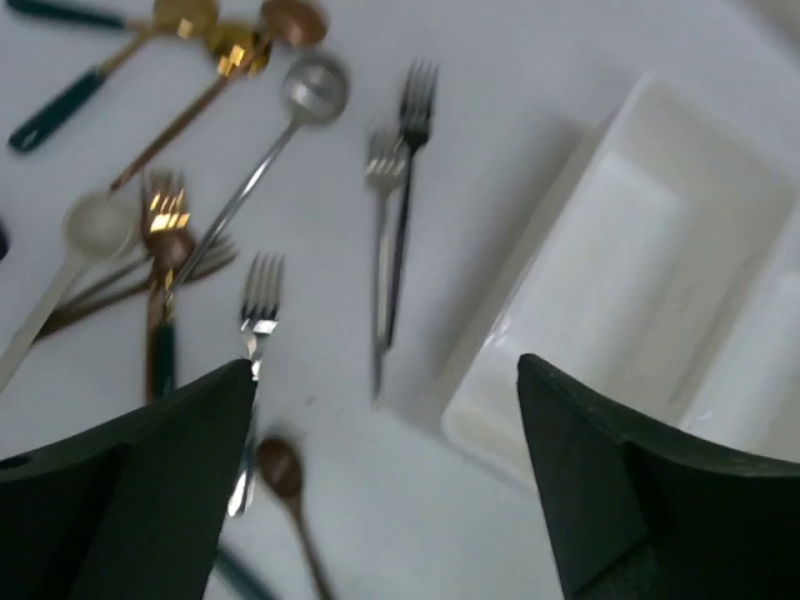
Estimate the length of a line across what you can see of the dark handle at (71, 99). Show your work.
Physical size ≈ 8.2 cm
Endpoints: (14, 149), (103, 73)
Apparent size = √((103 − 14)² + (149 − 73)²) = 117 px
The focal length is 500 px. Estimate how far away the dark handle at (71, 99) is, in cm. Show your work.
Distance from the camera = focal length × physical size / apparent size = 500 × 8.2 / 117 = 35.0 cm
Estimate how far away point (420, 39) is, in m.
0.388
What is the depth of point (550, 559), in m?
0.392
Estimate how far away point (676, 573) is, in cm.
6.6
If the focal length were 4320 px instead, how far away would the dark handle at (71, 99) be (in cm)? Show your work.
Distance from the camera = focal length × physical size / apparent size = 4320 × 8.2 / 117 = 302.8 cm
